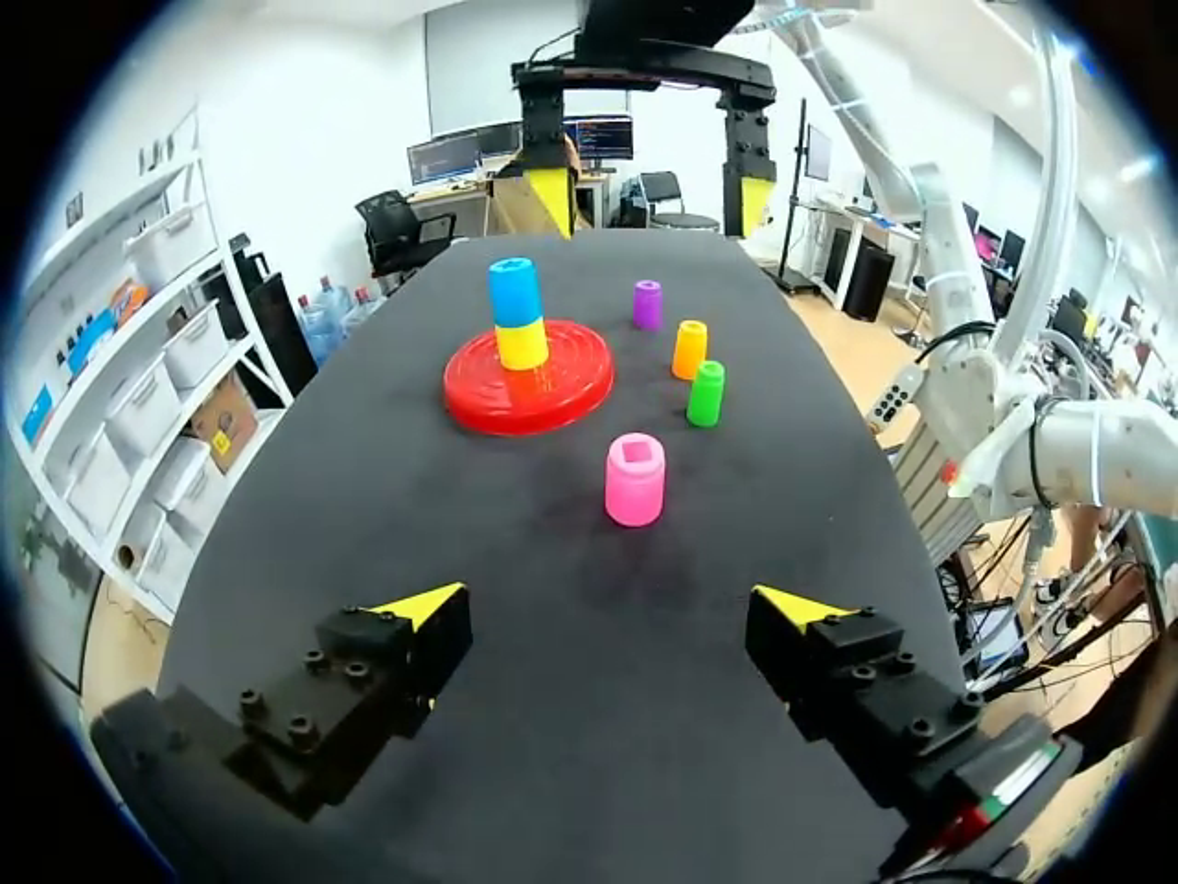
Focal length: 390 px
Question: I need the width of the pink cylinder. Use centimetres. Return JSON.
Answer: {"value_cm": 3.9}

